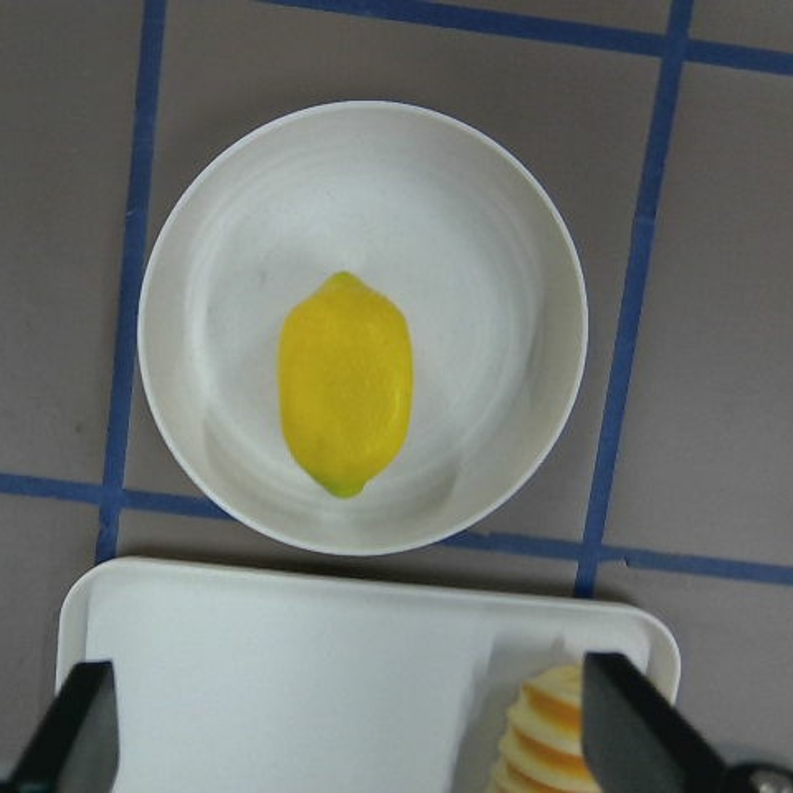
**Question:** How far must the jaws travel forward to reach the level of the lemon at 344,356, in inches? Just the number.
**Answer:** 6.2

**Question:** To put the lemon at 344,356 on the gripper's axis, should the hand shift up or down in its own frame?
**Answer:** up

